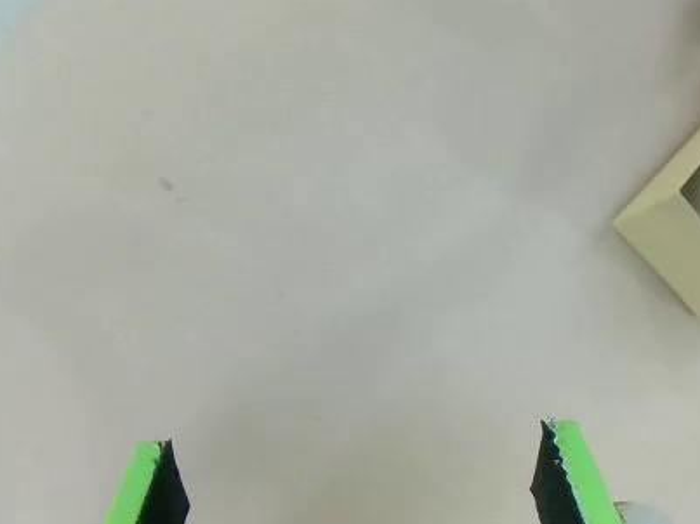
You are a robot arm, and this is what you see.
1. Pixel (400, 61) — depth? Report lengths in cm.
around 36.6 centimetres
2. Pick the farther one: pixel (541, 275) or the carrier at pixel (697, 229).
pixel (541, 275)
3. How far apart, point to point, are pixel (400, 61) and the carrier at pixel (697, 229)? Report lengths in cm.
around 19.7 centimetres
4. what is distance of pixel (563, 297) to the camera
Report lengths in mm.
around 352 millimetres
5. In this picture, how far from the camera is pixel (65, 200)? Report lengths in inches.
around 14.2 inches
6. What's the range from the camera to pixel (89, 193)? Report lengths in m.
around 0.361 metres
